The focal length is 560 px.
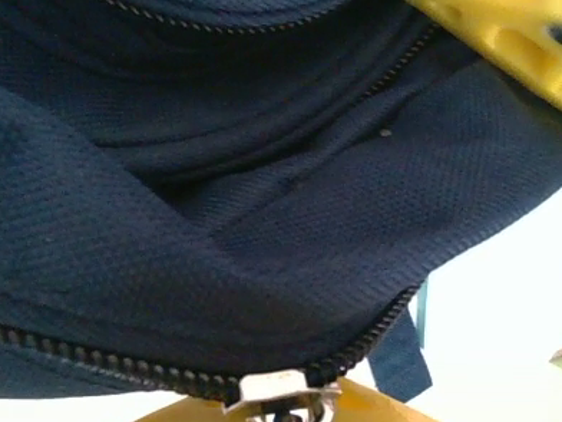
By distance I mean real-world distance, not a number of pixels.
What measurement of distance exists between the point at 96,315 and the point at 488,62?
0.077 m

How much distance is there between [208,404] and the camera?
0.078 m

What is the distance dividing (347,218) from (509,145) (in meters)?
0.030

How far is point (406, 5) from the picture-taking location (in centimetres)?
10.6

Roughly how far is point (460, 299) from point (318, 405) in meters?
0.179

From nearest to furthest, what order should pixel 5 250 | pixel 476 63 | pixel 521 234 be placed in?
pixel 5 250
pixel 476 63
pixel 521 234

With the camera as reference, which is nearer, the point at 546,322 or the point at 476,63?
the point at 476,63

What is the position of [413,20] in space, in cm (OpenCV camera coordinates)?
(2.5, -3.5, 10.6)

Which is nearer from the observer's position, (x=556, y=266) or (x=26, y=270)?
(x=26, y=270)

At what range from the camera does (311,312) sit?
7.4 centimetres

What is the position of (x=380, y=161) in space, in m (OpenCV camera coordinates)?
(0.016, -0.008, 0.088)

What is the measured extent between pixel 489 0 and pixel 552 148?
1.01 inches

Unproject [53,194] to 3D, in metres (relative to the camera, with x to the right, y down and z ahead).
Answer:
(-0.027, -0.002, 0.067)

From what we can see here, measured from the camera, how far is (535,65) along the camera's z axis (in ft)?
0.298

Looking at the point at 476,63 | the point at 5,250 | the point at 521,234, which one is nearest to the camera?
the point at 5,250

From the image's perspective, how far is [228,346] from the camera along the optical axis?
7.3 centimetres

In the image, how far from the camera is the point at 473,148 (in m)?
0.089

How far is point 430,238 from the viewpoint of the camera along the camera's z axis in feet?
0.264

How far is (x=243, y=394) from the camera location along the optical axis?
0.068 meters

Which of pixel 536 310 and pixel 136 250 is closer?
pixel 136 250

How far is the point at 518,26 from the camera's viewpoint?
3.31 inches
